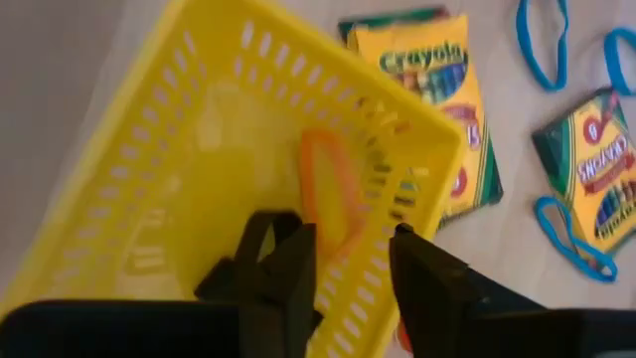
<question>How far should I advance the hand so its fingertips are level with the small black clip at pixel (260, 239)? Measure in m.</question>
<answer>0.024 meters.</answer>
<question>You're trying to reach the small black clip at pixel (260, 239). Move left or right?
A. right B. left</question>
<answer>B</answer>
